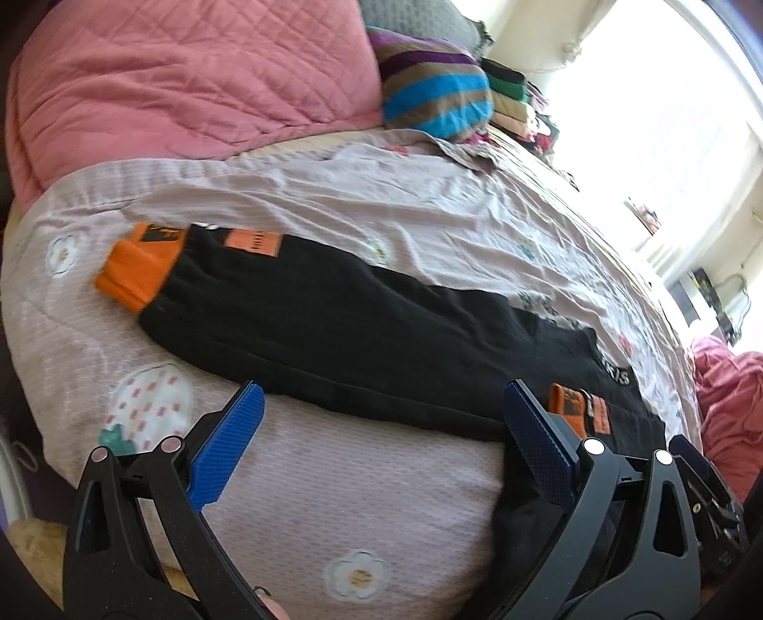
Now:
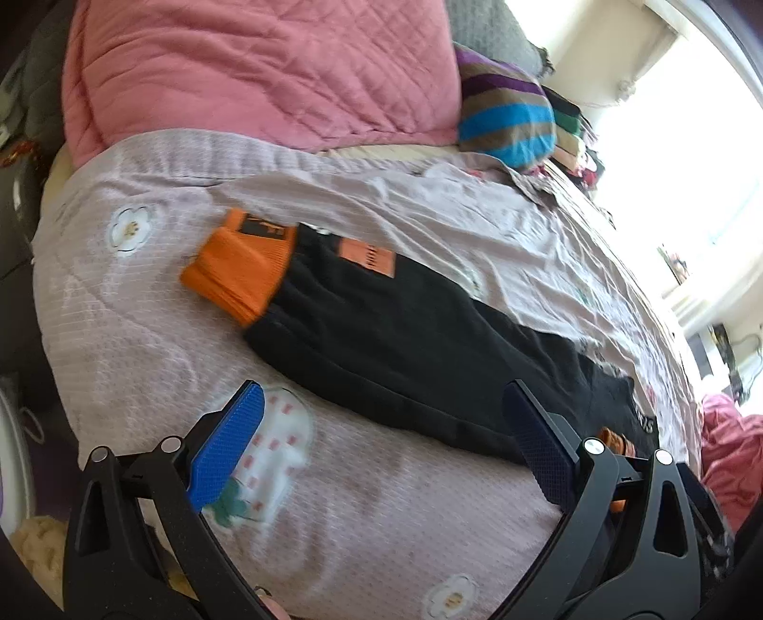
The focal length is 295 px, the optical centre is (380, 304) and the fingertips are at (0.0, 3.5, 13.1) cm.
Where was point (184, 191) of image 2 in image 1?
[101, 216]
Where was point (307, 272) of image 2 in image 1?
[191, 264]
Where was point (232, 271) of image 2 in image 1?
[129, 273]
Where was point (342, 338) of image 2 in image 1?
[216, 314]
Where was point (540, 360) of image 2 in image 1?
[456, 318]
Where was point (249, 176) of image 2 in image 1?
[153, 192]
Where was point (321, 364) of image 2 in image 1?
[195, 338]
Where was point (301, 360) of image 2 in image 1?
[179, 337]
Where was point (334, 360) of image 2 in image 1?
[208, 335]
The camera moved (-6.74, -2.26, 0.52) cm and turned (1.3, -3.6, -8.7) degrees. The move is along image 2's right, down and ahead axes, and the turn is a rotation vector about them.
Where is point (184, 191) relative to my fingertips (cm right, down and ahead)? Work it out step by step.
Same point in image 1: (101, 216)
Lens distortion: too large to triangulate
Depth by eye ~ 15.4 cm
Right of the camera ~ -13.1 cm
Down from the camera ~ -7.6 cm
Offset = (right, down, depth) - fingertips = (-13.1, -7.6, 15.4) - (0.0, 3.5, 13.1) = (-13.1, -11.1, 2.3) cm
Between the fingers? no
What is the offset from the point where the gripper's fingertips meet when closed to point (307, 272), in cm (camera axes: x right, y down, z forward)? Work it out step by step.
Same point in image 1: (191, 264)
Lens distortion: too large to triangulate
Depth by eye ~ 17.3 cm
Right of the camera ~ -4.5 cm
Down from the camera ~ -1.9 cm
Offset = (right, down, depth) - fingertips = (-4.5, -1.9, 17.3) - (0.0, 3.5, 13.1) = (-4.5, -5.4, 4.2) cm
Between the fingers? no
